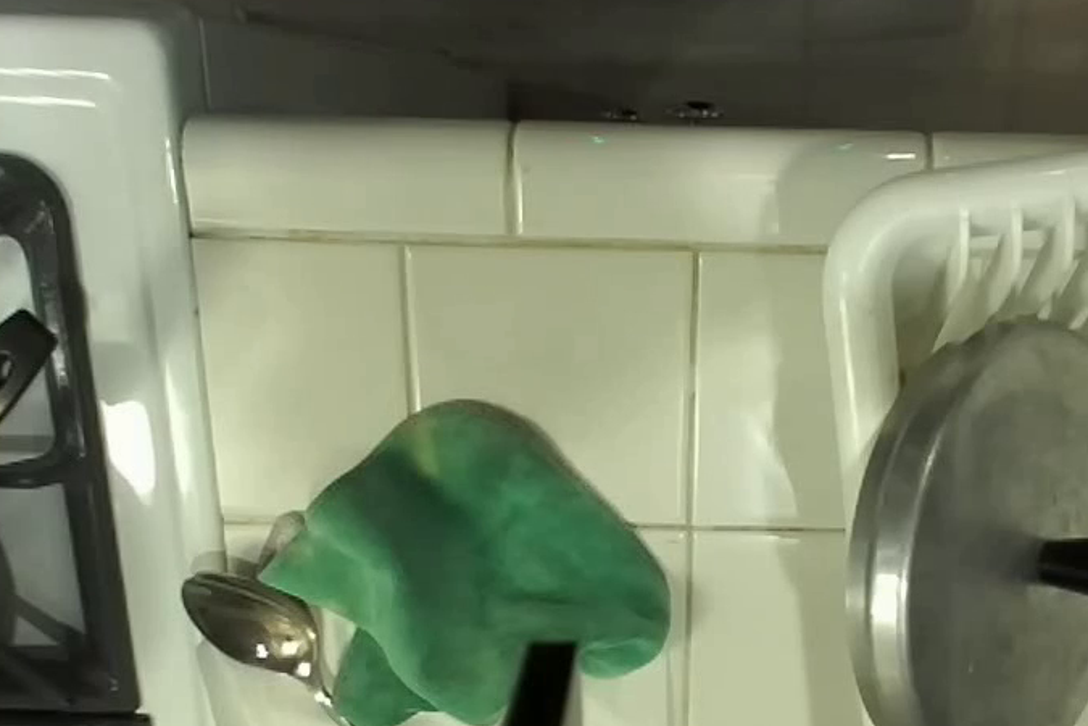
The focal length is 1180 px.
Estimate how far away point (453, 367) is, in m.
0.465
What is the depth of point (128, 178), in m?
0.443
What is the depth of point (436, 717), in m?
0.500
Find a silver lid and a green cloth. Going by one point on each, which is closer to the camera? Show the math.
Silver lid: at (1008, 555), depth ≈ 36.0 cm
Green cloth: at (482, 555), depth ≈ 47.4 cm
Compare the depths: 36.0 < 47.4
Answer: silver lid
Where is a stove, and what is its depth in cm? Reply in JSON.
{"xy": [126, 79], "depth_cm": 43.2}
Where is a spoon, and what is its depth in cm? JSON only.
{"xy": [255, 620], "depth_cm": 48.3}
